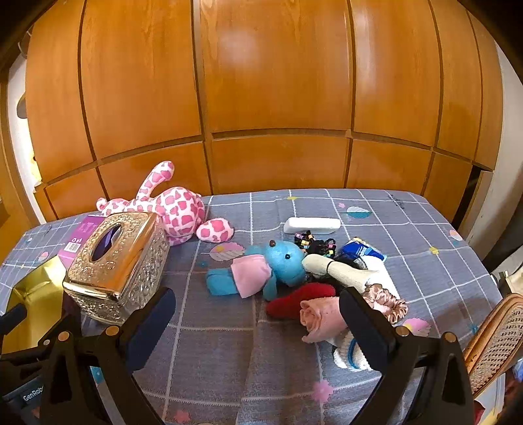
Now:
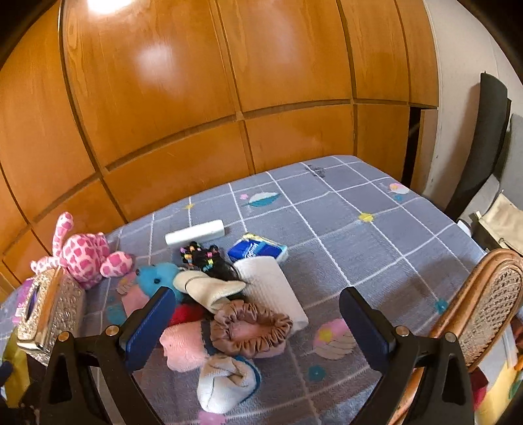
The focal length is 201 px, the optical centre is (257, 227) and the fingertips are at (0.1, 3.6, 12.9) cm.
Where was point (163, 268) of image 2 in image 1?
[292, 247]
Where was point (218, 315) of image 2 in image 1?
[369, 294]
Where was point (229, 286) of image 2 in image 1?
[369, 274]
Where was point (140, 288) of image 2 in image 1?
[264, 260]
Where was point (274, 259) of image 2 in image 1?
[382, 263]
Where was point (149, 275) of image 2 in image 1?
[282, 249]
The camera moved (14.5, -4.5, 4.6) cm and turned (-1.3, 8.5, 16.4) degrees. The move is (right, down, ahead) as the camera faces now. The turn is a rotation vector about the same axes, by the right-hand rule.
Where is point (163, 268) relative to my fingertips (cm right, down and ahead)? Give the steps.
In image 1: (292, 247)
Lens distortion: too large to triangulate
Estimated depth ≈ 25.2 cm
Right of the camera ≈ -12.9 cm
Down from the camera ≈ 5.6 cm
From the fingertips = (right, down, depth) - fingertips = (-12.9, 5.6, 25.2) - (0.1, 3.6, 12.9) = (-13.0, 2.0, 12.3) cm
Would the fingertips close on that exact spot? no
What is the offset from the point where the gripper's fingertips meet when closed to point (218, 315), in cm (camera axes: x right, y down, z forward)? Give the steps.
In image 1: (369, 294)
Lens distortion: too large to triangulate
Estimated depth ≈ 16.1 cm
Right of the camera ≈ -3.3 cm
Down from the camera ≈ 7.6 cm
From the fingertips = (right, down, depth) - fingertips = (-3.3, 7.6, 16.1) - (0.1, 3.6, 12.9) = (-3.4, 4.0, 3.2) cm
Would the fingertips close on that exact spot? no
